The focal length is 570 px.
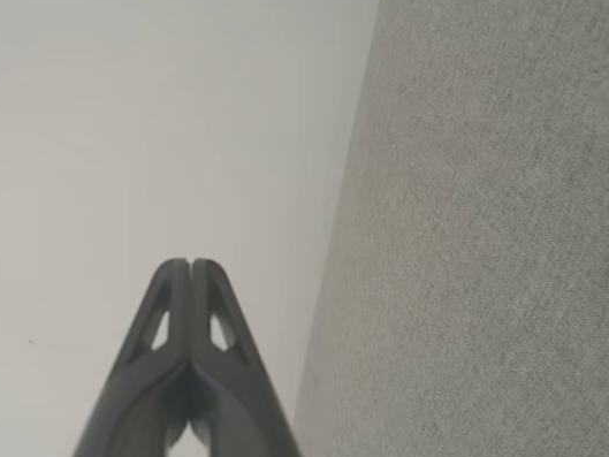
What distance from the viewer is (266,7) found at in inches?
18.67

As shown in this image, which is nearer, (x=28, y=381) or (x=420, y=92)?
(x=420, y=92)

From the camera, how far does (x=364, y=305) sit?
14.89 inches

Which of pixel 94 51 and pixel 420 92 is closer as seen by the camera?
pixel 420 92

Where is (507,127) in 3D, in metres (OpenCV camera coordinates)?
(0.073, -0.038, 0.225)

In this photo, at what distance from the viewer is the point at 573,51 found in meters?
0.192

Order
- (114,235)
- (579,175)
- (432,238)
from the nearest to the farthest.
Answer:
(579,175) < (432,238) < (114,235)

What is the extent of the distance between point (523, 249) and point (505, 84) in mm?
61

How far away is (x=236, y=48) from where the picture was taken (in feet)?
1.585

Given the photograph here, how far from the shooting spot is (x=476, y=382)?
251 millimetres

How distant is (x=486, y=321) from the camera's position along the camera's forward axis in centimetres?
24.3

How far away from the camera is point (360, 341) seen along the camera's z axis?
383mm

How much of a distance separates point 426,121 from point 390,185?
5.6 cm

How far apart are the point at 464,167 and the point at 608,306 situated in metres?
0.086

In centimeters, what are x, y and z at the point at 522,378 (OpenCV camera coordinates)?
(7.4, 5.2, 22.3)

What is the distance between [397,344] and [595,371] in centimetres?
14.1

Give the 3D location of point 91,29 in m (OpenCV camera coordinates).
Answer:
(-0.176, -0.167, 0.443)

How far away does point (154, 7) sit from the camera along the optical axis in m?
0.449

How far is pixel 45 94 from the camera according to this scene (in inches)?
17.96

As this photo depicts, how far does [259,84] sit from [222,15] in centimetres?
7.0

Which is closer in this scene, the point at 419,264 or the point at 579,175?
the point at 579,175

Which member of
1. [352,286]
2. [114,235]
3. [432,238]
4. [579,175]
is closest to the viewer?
[579,175]
